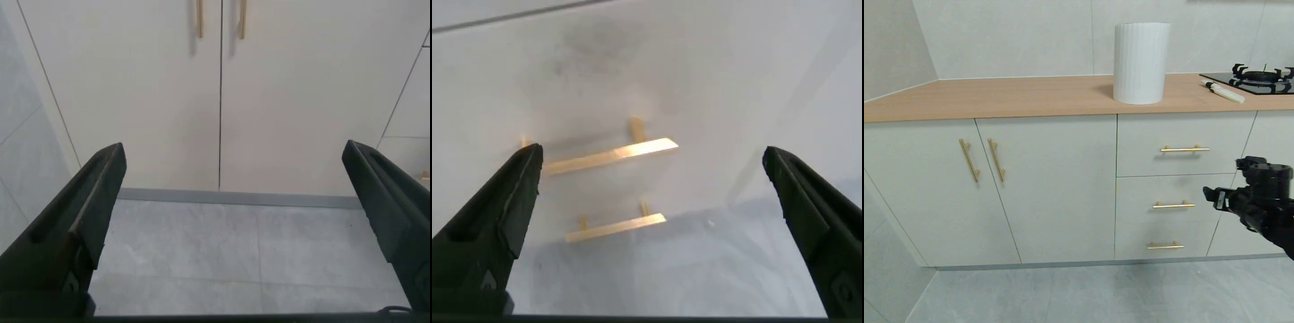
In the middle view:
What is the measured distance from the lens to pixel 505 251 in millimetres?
95

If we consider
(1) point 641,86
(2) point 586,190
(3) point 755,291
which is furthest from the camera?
(3) point 755,291

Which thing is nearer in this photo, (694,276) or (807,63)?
(807,63)

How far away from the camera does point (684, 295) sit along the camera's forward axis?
0.641m

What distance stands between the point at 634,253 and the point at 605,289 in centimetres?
10.1

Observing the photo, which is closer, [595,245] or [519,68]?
[519,68]

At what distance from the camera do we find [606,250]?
676 mm

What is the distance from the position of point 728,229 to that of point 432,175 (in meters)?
0.592

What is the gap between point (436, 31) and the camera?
176 mm

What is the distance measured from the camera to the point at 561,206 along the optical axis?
1.570ft

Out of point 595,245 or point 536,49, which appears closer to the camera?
point 536,49

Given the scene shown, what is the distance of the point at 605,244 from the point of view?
2.238 feet

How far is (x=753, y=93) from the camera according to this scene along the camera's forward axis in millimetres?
349

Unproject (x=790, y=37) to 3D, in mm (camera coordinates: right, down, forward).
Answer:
(136, -119, 284)

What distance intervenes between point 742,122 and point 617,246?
0.425m

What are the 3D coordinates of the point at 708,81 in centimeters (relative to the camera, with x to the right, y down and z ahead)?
(6.3, -8.2, 30.5)

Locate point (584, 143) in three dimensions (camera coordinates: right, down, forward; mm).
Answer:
(-72, -21, 332)

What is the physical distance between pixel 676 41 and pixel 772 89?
16.7cm

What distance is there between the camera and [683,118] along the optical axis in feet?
1.146

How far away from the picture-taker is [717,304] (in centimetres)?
63.4

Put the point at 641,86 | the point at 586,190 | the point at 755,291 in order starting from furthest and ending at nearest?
the point at 755,291
the point at 586,190
the point at 641,86

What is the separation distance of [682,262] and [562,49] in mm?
567

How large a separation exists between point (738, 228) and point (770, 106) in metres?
0.387
